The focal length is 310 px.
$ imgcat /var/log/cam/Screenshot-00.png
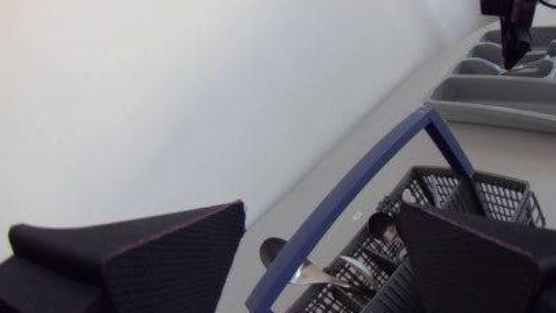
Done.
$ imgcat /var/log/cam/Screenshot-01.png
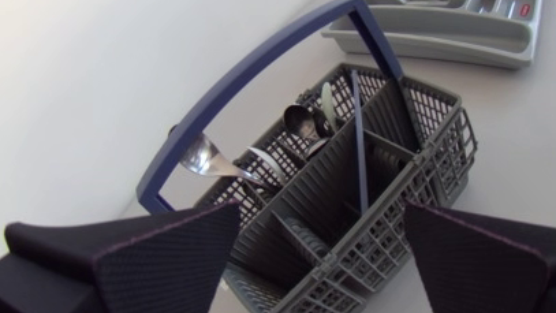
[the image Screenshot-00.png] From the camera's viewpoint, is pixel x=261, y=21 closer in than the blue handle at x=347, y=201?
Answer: no
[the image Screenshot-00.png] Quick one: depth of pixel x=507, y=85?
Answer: 41.2 centimeters
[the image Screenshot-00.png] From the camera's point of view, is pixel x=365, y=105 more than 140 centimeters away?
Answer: no
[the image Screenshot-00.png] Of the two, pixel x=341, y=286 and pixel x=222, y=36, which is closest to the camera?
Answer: pixel x=341, y=286
